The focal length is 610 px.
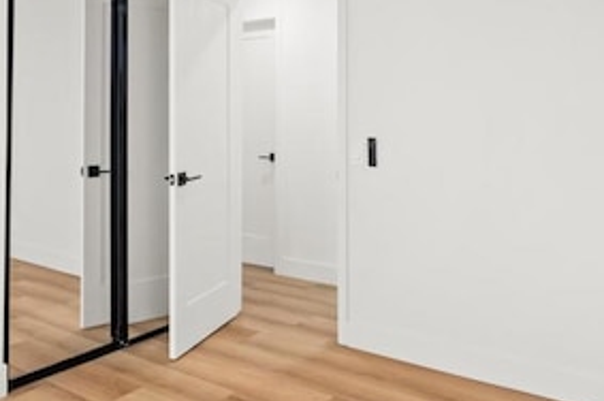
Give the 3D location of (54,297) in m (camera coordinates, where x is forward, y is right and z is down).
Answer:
(3.96, -1.63, 0.62)

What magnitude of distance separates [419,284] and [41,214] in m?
2.40

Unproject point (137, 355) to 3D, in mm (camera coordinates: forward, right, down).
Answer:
(3490, -941, 857)

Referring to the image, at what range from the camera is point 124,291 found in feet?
11.8

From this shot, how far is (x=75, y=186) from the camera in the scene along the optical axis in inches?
150

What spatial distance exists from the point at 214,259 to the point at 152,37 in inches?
57.0

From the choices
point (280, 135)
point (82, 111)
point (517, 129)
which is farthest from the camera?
point (280, 135)

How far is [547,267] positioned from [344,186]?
3.77 ft

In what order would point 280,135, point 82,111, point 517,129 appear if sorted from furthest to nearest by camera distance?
point 280,135
point 82,111
point 517,129

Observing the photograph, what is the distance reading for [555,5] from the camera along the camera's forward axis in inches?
115

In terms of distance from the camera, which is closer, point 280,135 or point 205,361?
point 205,361

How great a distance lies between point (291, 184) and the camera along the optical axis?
5.20 meters

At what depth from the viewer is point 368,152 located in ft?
11.6

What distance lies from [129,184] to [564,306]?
7.97ft

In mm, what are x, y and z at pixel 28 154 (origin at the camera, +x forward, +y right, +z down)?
(3646, -1707, -294)

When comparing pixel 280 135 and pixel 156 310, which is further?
pixel 280 135

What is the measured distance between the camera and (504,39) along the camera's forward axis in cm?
308

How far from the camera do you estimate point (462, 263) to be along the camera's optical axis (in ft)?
10.9

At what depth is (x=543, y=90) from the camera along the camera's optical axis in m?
3.01

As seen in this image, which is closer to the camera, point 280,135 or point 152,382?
point 152,382

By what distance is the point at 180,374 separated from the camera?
128 inches

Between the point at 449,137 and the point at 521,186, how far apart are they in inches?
17.2

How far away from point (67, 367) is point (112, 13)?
200 centimetres
